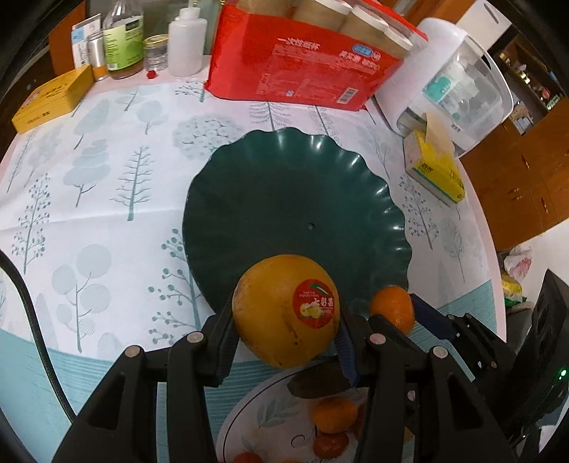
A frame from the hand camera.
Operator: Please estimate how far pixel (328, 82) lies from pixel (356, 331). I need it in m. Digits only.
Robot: 0.326
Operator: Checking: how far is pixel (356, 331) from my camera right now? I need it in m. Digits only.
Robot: 0.080
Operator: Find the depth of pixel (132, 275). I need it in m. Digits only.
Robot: 0.158
